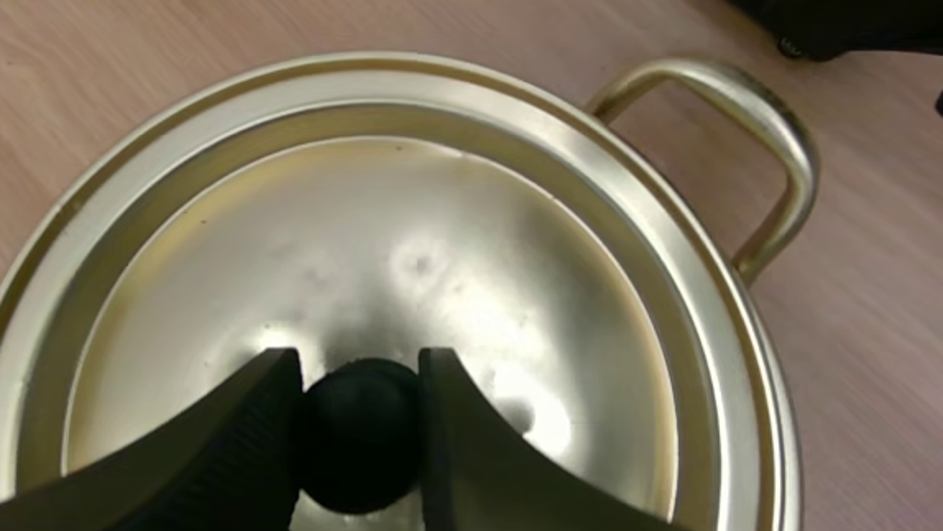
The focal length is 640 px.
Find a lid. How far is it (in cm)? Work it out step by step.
Location: (342, 209)
Edges: (15, 266), (768, 348)
Apparent size = √((768 - 15)² + (348 - 266)²) = 757 px
True size ≈ 16.8 cm
Distance from the camera = focal length × true size / apparent size = 640 × 16.8 / 757 = 14.2 cm
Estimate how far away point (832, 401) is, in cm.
20.6
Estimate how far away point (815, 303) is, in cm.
21.4
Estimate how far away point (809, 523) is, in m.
0.197
